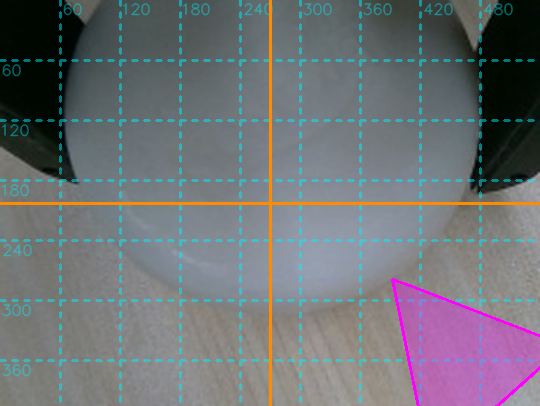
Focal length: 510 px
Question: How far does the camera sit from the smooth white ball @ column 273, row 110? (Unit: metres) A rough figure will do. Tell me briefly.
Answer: The camera is 0.07 m from the smooth white ball @ column 273, row 110.

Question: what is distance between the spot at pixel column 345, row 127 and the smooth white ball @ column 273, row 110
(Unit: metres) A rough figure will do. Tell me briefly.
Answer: Close to 0.01 m.

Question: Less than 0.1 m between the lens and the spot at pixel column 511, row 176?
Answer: Yes

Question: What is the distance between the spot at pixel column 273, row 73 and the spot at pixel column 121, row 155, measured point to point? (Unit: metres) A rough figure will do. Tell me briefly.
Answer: roughly 0.02 m

